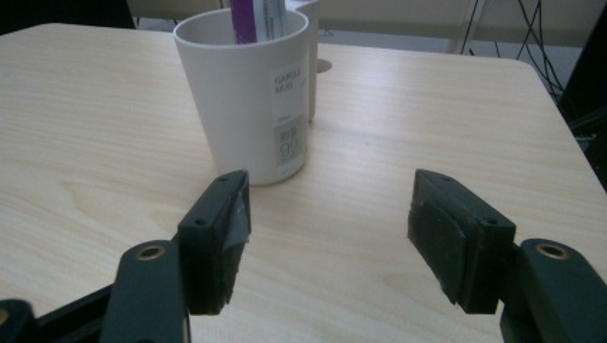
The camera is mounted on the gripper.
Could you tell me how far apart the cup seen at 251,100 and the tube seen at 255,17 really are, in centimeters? 4.3cm.
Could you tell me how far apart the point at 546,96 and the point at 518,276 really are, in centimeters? 32.6cm.
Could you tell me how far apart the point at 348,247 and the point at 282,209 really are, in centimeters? 5.0cm.
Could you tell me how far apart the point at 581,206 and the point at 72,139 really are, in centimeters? 39.1cm.
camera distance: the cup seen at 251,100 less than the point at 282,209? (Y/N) Y.
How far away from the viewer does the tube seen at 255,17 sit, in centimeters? 16.2cm.
